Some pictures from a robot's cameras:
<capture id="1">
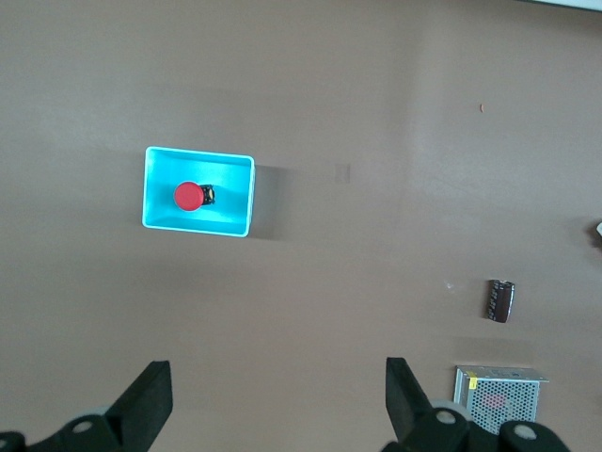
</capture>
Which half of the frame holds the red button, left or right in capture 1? Left
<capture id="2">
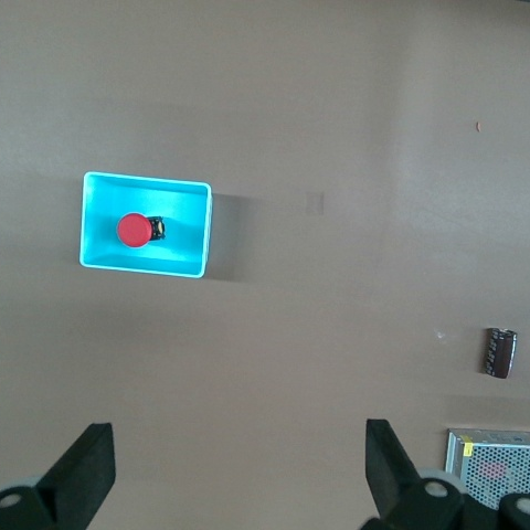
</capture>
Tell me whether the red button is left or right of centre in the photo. Left
